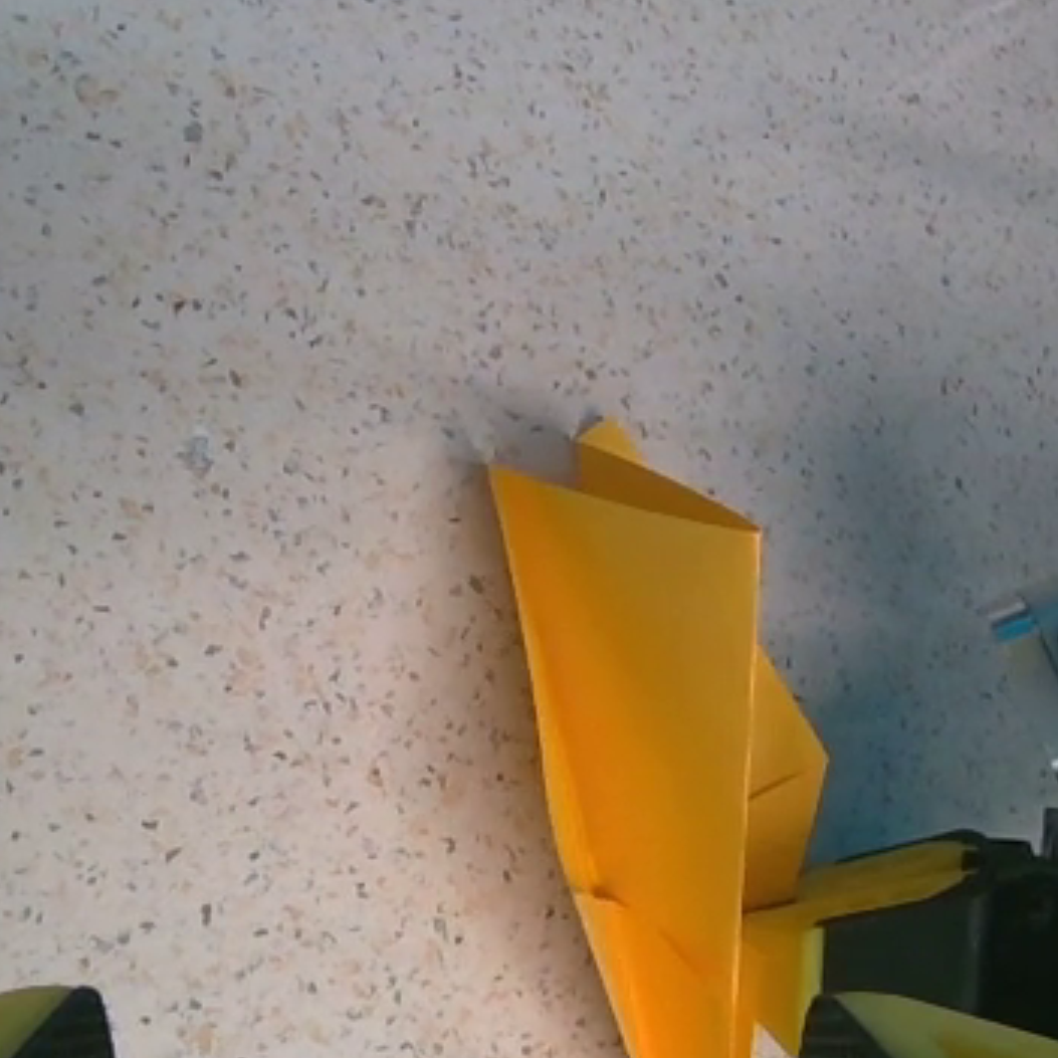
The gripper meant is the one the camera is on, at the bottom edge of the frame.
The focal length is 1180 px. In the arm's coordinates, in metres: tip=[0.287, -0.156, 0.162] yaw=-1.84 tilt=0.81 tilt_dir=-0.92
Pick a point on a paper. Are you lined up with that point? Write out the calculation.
Paper: pixel (682, 749)
Spot straight below the gripper: (25, 896)
Offset right in the picture: about 0.123 m
Offset up in the picture: about 0.030 m
Picture right, in the arm's axes = (cos(yaw), sin(yaw)) = (cos(-1.84), sin(-1.84)) = (-0.266, -0.964)
Picture up, in the arm's axes = (-sin(yaw), cos(yaw)) = (0.964, -0.266)
Move = offset right * picture right + offset up * picture up = 0.123 * (-0.266, -0.964) + 0.030 * (0.964, -0.266) = (-0.004, -0.127) m
New position = tip + move = (0.287, -0.156) + (-0.004, -0.127) = (0.283, -0.283) m
Distance to move = sqrt((-0.004)^2 + (-0.127)^2) = 0.127 m
Lined up (within 0.02 m)? 0.127 >= 0.02, so no
